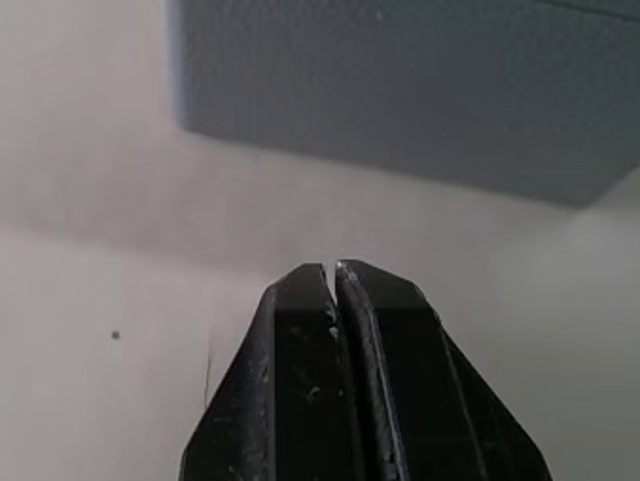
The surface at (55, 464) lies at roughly 10 centimeters from the camera.
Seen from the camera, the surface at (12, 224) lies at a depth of 11 centimeters.
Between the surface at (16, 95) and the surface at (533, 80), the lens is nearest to the surface at (533, 80).
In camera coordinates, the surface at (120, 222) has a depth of 12 centimeters.
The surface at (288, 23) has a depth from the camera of 9 centimeters.
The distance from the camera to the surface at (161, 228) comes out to 12 centimeters.
